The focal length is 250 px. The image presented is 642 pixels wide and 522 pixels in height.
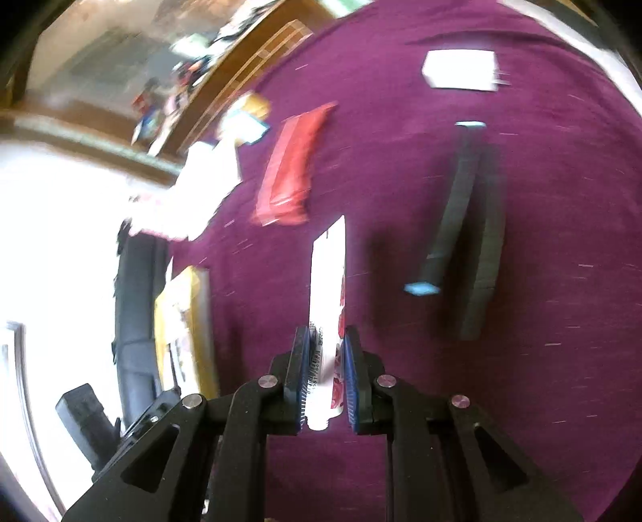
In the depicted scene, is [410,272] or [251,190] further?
[251,190]

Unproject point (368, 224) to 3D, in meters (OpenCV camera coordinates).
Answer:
(0.042, -0.042, 0.216)

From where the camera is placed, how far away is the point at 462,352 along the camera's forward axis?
0.478 ft

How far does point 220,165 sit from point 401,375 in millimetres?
485

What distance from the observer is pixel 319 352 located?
11.5 cm

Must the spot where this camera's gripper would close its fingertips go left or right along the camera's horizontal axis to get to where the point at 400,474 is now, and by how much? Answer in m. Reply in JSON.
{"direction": "right", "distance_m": 0.017}

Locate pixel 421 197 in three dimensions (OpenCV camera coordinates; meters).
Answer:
(0.083, -0.061, 0.186)

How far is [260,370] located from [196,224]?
356 mm

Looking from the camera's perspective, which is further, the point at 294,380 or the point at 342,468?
the point at 342,468

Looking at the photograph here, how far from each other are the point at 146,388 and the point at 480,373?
55.16 inches

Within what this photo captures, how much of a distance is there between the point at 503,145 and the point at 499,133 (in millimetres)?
14

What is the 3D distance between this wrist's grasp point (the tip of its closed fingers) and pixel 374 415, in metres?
0.066

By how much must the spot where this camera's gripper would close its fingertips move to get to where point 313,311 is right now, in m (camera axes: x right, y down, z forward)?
(-0.005, -0.016, -0.004)

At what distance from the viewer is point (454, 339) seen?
0.496ft

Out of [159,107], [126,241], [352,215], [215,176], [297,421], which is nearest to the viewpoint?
[297,421]

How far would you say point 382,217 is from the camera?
0.208 m

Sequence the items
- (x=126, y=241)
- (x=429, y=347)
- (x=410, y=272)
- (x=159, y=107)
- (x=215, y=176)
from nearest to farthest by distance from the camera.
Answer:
(x=429, y=347) < (x=410, y=272) < (x=215, y=176) < (x=159, y=107) < (x=126, y=241)

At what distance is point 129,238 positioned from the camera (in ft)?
3.848

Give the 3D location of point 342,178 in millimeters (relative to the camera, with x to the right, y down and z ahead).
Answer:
(22, -97, 246)

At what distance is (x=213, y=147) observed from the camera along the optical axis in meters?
0.517

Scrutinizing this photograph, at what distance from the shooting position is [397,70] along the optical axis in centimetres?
21.9

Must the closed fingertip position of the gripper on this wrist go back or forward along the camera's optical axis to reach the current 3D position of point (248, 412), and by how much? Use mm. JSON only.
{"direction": "back", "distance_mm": 69}

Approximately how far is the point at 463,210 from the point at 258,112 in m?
0.419

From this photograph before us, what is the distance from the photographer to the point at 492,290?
13.9 cm

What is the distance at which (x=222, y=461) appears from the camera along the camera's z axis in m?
0.040

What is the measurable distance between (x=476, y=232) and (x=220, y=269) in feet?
1.180

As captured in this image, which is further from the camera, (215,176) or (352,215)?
(215,176)
